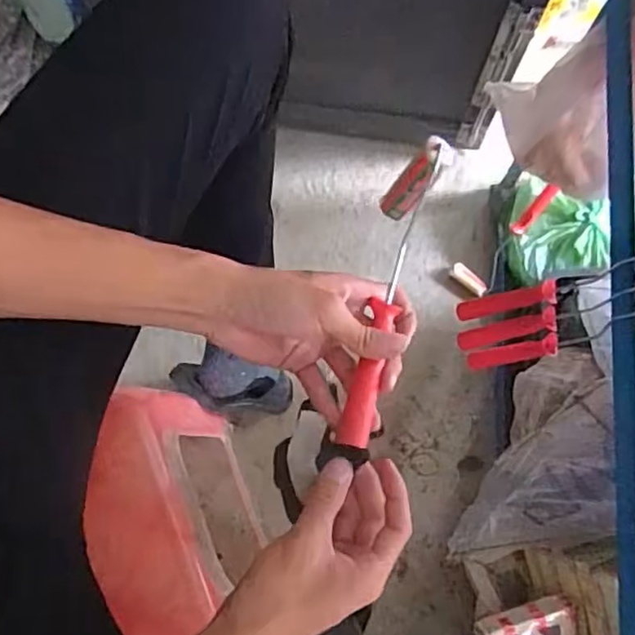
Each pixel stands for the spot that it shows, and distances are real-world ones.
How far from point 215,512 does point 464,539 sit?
0.37 metres

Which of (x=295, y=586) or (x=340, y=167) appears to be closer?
(x=295, y=586)

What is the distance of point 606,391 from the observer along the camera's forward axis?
2.258ft

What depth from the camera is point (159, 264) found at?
1.322 ft

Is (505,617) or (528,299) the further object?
(505,617)

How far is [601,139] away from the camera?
2.552 feet

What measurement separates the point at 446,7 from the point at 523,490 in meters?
0.62

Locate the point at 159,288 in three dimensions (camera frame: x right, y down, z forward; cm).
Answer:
(-9.9, -1.6, 40.5)

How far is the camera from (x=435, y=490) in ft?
3.10

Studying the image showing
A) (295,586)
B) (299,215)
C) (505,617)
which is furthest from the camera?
(299,215)

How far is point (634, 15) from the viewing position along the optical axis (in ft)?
2.23

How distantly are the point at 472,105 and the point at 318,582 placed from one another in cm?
80.9

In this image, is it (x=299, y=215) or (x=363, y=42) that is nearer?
(x=363, y=42)

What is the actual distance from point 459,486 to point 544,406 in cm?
23.8

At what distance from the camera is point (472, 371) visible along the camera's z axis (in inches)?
39.37

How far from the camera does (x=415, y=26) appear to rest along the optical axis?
0.91m

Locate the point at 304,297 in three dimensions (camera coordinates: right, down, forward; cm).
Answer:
(-0.8, -1.1, 42.5)

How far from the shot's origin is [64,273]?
0.38 m

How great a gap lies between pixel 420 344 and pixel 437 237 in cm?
18.9

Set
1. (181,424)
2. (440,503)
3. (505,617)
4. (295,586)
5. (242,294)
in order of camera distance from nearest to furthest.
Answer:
(295,586) → (242,294) → (181,424) → (505,617) → (440,503)

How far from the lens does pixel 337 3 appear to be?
90.2 cm

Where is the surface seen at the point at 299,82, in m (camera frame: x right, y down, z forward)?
(-0.027, -0.355, 1.034)

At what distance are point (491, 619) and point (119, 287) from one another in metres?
0.63
